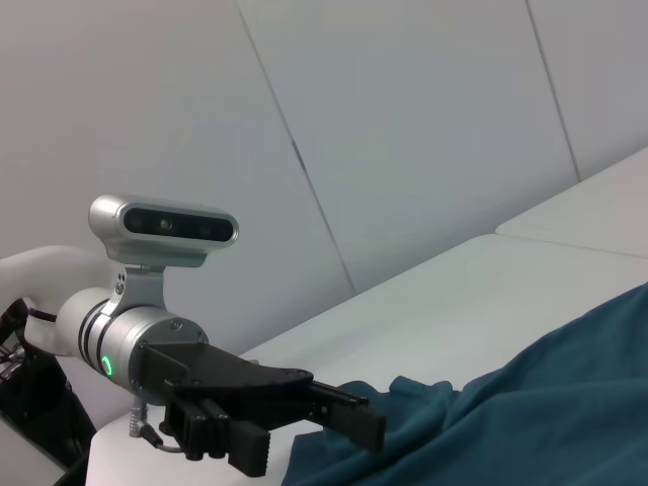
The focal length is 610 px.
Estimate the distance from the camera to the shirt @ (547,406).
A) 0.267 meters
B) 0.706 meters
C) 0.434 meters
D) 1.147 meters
C)
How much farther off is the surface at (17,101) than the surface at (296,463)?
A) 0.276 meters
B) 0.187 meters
A)
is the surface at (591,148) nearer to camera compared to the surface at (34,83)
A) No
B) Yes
A)
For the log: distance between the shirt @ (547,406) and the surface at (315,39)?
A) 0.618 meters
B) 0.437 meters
A)
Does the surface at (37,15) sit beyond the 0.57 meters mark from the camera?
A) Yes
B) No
A)
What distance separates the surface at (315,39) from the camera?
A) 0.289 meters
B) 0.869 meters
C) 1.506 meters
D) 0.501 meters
B)
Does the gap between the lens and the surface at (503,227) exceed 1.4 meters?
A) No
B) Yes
A)
